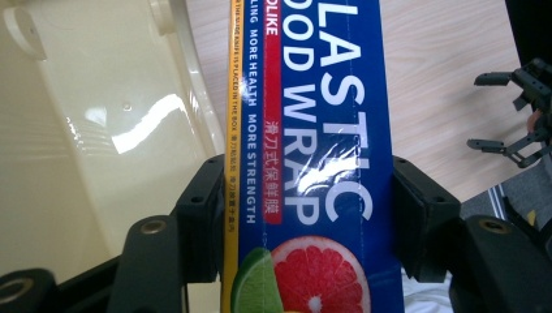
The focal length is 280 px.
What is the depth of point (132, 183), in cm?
32.6
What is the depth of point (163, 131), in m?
0.335
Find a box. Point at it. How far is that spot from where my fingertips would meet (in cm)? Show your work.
Where the fingertips would meet: at (300, 175), depth ≈ 11.4 cm
Box: at (311, 262), depth ≈ 7.8 cm
Forward = object depth − fingertip depth = 7.8 − 11.4 = -3.6 cm
Right of the fingertips ≈ 0.0 cm
Down from the fingertips ≈ 2.2 cm
Straight-line distance = √(forward² + right² + down²) = √((-3.6)² + 0.0² + 2.2²) = 4.2 cm
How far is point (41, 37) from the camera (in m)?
0.305
